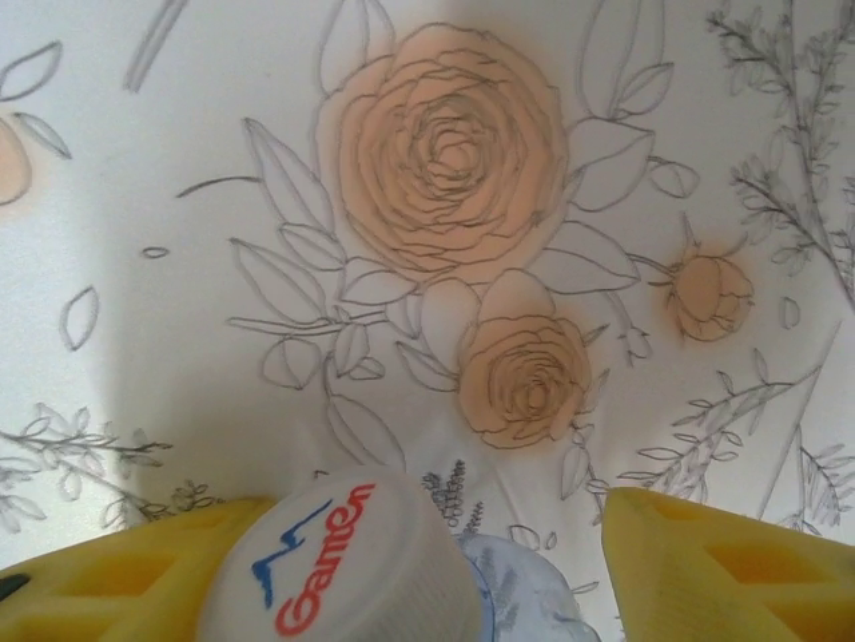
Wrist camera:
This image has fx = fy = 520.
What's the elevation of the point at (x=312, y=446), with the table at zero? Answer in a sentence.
It's 0.0 centimeters up.

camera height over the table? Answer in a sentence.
It's 8.4 centimeters up.

